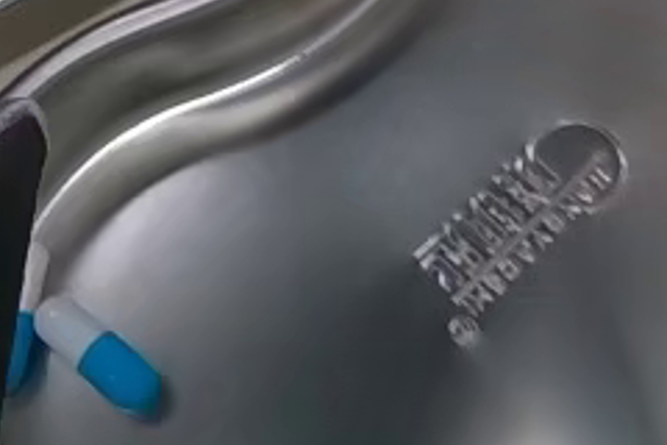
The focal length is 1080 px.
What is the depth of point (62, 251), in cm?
16.3
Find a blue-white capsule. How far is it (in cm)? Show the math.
Location: (112, 368)
Edge pixels: (39, 304), (158, 405)
Apparent size = sqrt((158 - 39)^2 + (405 - 304)^2) = 156 px
Physical size: about 2.3 cm
Distance from the camera = focal length * physical size / apparent size = 1080 * 2.3 / 156 = 15.9 cm
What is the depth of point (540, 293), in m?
0.158
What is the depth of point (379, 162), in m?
0.167
